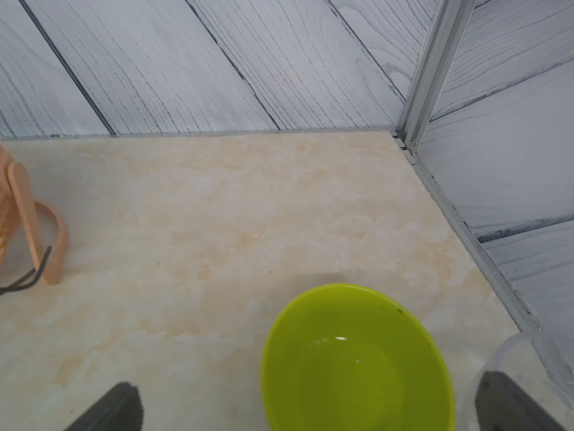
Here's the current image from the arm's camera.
(1) Which way along the left-right axis of the frame is the lime green bowl located at (356, 375) from the hand?
Solution: right
(2) Would going 6.7 inches forward leave the gripper's fingertips short of the lime green bowl located at (356, 375)? Yes or no?
Solution: no
